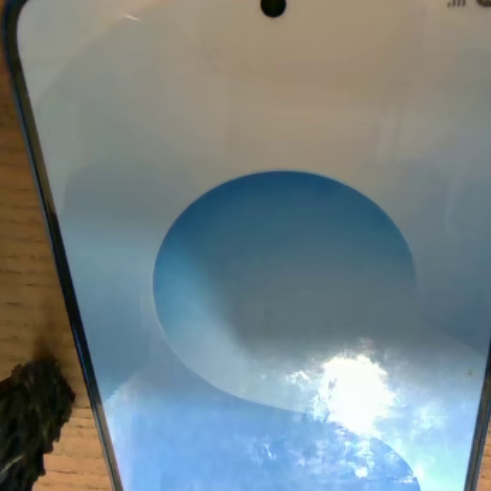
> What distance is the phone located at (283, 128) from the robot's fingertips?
Approx. 5.7 cm.
